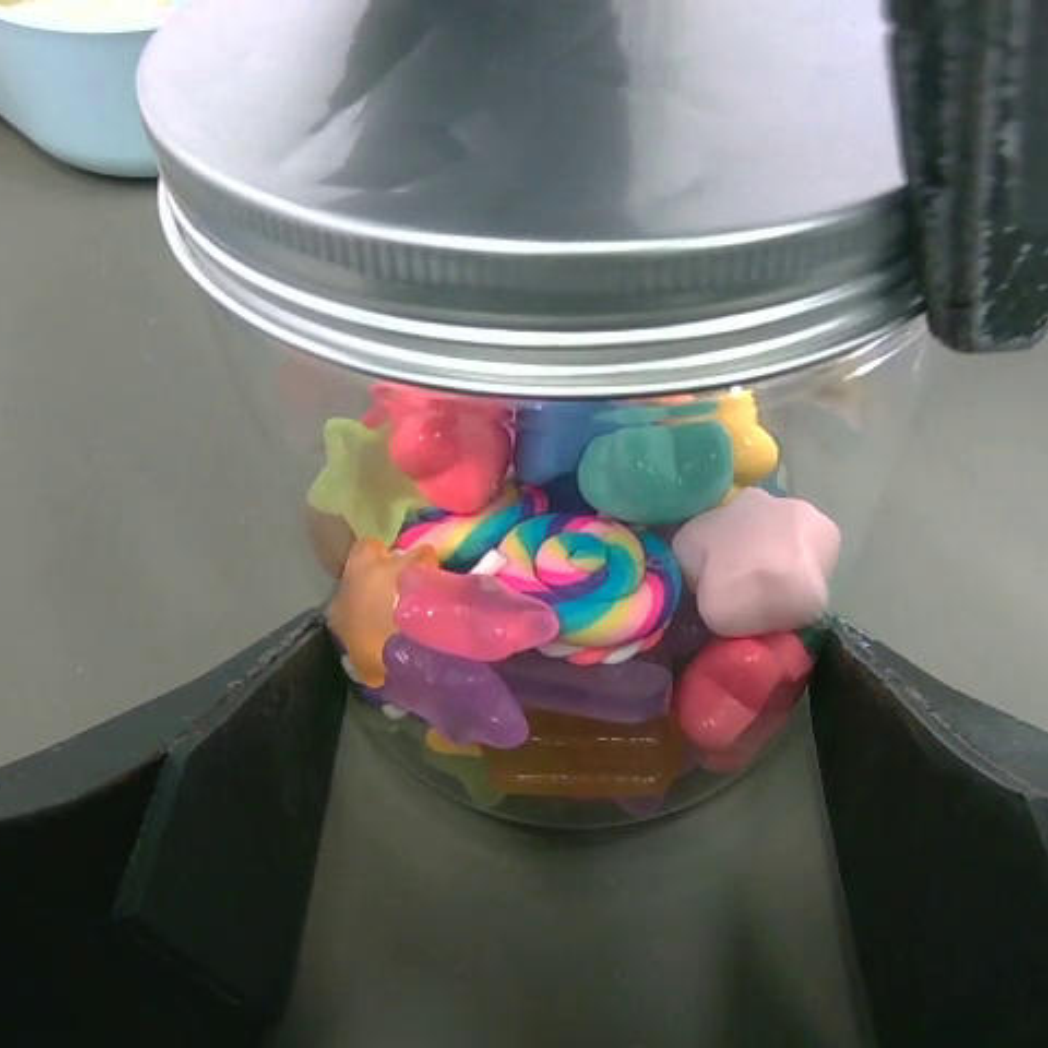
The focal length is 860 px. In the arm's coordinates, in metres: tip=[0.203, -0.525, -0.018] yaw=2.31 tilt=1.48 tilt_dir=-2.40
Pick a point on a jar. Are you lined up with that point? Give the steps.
Jar: pixel (555, 271)
Where the gripper would land if lowered straight down: (575, 635)
Error right in the picture: about -0.006 m
Error up in the picture: about -0.016 m (measured in the arm's xy plane; from this camera angle, the point appears above the landing spot)
Picture right, in the arm's axes = (cos(yaw), sin(yaw)) = (cos(2.31), sin(2.31)) = (-0.674, 0.739)
Picture up, in the arm's axes = (-sin(yaw), cos(yaw)) = (-0.739, -0.674)
Move = error right * picture right + error up * picture up = -0.006 * (-0.674, 0.739) + (-0.016) * (-0.739, -0.674) = (0.016, 0.006) m
New position = tip + move = (0.203, -0.525) + (0.016, 0.006) = (0.219, -0.519) m
Distance to move = sqrt(0.016^2 + 0.006^2) = 0.017 m
Lined up (within 0.02 m)? 0.017 < 0.02, so yes
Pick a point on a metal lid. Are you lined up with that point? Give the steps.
Metal lid: pixel (599, 197)
Where the gripper would land if lowered straight down: (575, 635)
Error right in the picture: about -0.003 m
Error up in the picture: about -0.008 m (measured in the arm's xy plane; from this camera angle, the point appears above the landing spot)
Picture right, in the arm's axes = (cos(yaw), sin(yaw)) = (cos(2.31), sin(2.31)) = (-0.674, 0.739)
Picture up, in the arm's axes = (-sin(yaw), cos(yaw)) = (-0.739, -0.674)
Move = error right * picture right + error up * picture up = -0.003 * (-0.674, 0.739) + (-0.008) * (-0.739, -0.674) = (0.008, 0.003) m
New position = tip + move = (0.203, -0.525) + (0.008, 0.003) = (0.211, -0.522) m
Distance to move = sqrt(0.008^2 + 0.003^2) = 0.009 m
Lined up (within 0.02 m)? 0.009 < 0.02, so yes
